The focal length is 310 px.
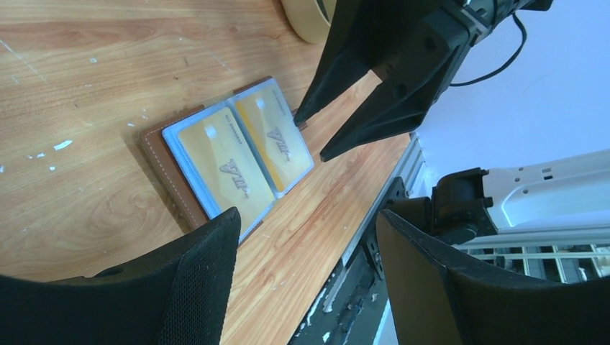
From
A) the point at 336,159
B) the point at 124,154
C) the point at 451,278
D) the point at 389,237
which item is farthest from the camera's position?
the point at 336,159

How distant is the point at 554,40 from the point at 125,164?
684mm

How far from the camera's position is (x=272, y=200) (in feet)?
0.867

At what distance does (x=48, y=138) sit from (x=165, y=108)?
0.231 feet

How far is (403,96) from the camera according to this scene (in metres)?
0.186

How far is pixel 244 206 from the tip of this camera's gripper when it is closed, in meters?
0.099

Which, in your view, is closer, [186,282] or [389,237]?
[186,282]

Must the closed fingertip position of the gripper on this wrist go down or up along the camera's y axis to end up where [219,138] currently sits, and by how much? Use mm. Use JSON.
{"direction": "up", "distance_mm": 46}

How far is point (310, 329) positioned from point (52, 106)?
0.262 metres

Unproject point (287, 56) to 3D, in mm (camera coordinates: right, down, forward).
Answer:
(-25, -131, 341)

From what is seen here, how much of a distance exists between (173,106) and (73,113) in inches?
2.43

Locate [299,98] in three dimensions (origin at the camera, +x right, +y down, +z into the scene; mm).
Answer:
(-12, -86, 348)

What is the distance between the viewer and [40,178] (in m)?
0.149

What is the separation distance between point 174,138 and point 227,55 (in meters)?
0.109

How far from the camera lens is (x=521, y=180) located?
0.366m

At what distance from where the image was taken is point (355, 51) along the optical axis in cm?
21.1

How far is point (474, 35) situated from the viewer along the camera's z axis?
158 mm

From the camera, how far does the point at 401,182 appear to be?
54.8 cm

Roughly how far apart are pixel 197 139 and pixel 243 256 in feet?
0.319

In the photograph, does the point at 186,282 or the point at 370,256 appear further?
the point at 370,256

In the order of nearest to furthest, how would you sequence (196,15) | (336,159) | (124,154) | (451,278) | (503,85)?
(451,278), (124,154), (196,15), (336,159), (503,85)

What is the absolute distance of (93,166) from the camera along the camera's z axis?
0.169 metres

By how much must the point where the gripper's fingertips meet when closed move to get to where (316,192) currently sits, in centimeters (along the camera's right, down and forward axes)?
(0.8, 0.0, 19.2)

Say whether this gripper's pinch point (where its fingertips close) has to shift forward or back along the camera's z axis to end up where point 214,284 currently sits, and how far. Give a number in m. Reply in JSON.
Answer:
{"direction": "back", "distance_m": 0.040}

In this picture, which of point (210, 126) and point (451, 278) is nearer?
point (451, 278)

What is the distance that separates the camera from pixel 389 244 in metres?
0.124

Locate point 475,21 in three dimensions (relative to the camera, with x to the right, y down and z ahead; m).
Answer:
(0.084, -0.078, 0.157)
